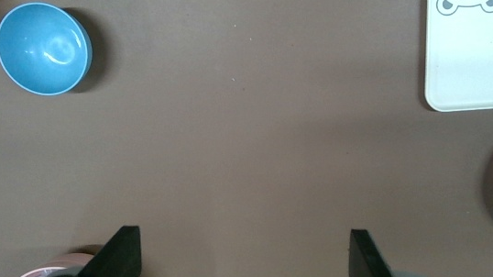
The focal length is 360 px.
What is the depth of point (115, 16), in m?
0.566
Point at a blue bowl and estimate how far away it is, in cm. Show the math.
Pixel: (43, 49)
Edge pixels: (15, 82), (69, 14)
Size in pixels = sqrt((69 - 15)^2 + (82 - 14)^2) = 87 px
True size: about 13.7 cm
Distance = focal length * true size / size in pixels = 360 * 13.7 / 87 = 56.7 cm
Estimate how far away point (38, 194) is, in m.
0.626
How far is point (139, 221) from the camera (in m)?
0.637
